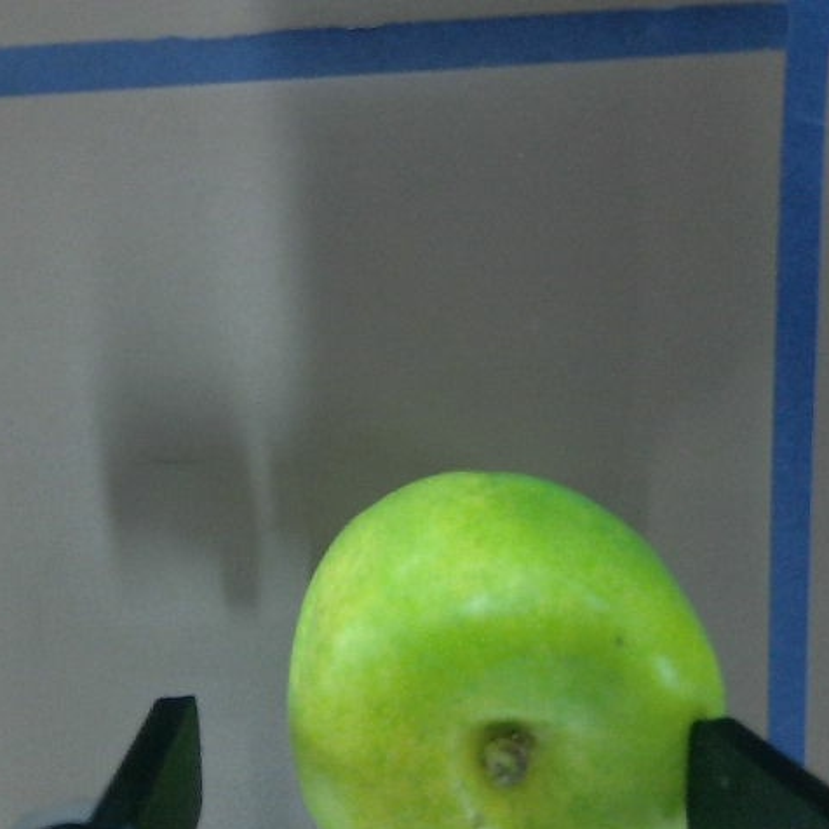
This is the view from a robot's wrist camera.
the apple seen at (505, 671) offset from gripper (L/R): 0.8 centimeters right
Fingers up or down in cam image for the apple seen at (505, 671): Up
